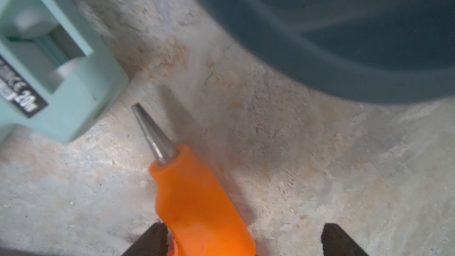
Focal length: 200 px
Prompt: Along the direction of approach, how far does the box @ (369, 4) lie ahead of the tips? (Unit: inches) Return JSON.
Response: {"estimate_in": 1.6}

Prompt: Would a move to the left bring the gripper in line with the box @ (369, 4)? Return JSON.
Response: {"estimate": false}

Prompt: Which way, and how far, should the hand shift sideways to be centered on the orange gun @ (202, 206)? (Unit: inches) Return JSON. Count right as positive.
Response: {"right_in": -0.8}

